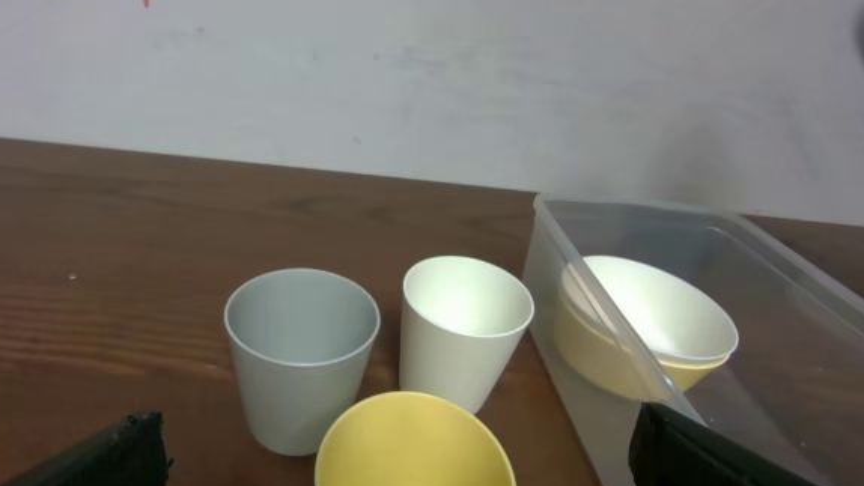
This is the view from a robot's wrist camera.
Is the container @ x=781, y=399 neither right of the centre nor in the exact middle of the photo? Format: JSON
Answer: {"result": "no"}
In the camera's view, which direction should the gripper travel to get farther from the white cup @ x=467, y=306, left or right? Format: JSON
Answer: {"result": "left"}
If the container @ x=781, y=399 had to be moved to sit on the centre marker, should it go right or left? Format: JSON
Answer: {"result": "left"}
